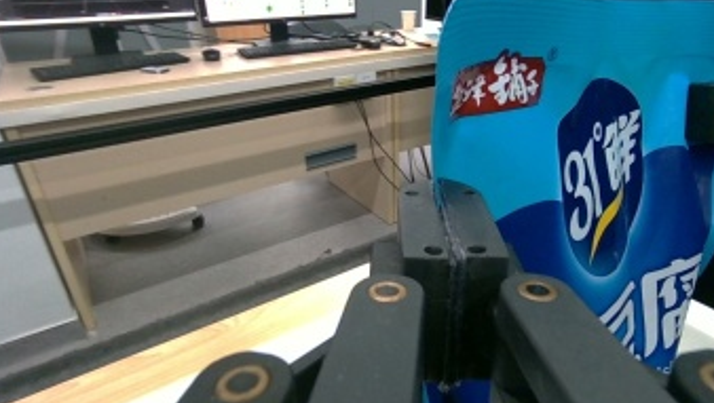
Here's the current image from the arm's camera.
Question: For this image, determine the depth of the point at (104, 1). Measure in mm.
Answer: Its depth is about 1529 mm.

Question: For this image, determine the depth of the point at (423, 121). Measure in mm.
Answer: Its depth is about 1872 mm.

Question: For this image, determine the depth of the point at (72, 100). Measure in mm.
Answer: Its depth is about 1225 mm.

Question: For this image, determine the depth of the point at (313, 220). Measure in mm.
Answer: Its depth is about 2075 mm.

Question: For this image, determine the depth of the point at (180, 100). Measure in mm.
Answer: Its depth is about 1330 mm.

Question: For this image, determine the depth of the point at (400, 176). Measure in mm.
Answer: Its depth is about 1936 mm.

